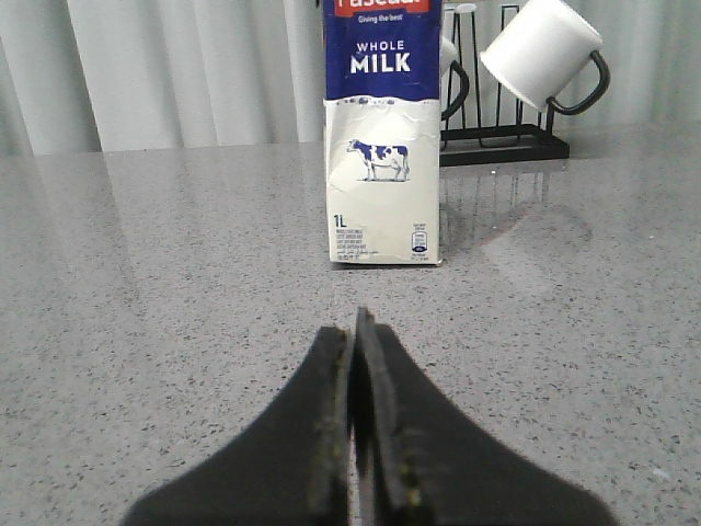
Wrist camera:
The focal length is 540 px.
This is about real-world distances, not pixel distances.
Question: Distance between pixel <370, 42> and pixel <633, 100> please
Answer: Taking depth into account, pixel <370, 42> and pixel <633, 100> are 587 mm apart.

Question: Is pixel <405, 490> or pixel <8, 121> the nearer one?
Answer: Of pixel <405, 490> and pixel <8, 121>, the shallower in depth is pixel <405, 490>.

Question: Which of the two, pixel <633, 100> or pixel <502, 249>, is further from the camera?
Answer: When pixel <633, 100> and pixel <502, 249> are compared by camera distance, the farther is pixel <633, 100>.

Question: Report the depth value at pixel <346, 487>.
Answer: The camera is separated from pixel <346, 487> by 71 mm.

Question: Depth check: which is nearer the camera, pixel <370, 42> or pixel <525, 232>?
Answer: From the camera's viewpoint, the closer of pixel <370, 42> and pixel <525, 232> is pixel <370, 42>.

Question: how far away is pixel <502, 249> from pixel <8, 121>
Answer: From pixel <8, 121> to pixel <502, 249> it is 773 mm.

Question: I'm wondering how far pixel <346, 487> is from pixel <405, 490>.
Answer: Straight-line distance, pixel <405, 490> to pixel <346, 487>: 12 mm.

